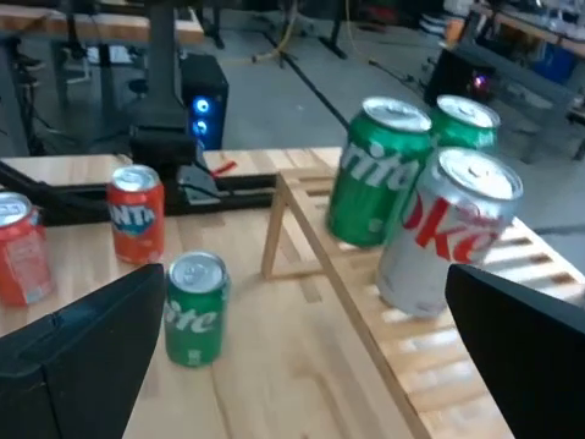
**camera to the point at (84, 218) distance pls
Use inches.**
22.0 in

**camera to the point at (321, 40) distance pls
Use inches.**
184.3 in

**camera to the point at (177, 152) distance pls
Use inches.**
21.2 in

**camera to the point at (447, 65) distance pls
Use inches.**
132.2 in

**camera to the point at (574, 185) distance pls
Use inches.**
112.2 in

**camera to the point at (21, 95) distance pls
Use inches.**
54.0 in

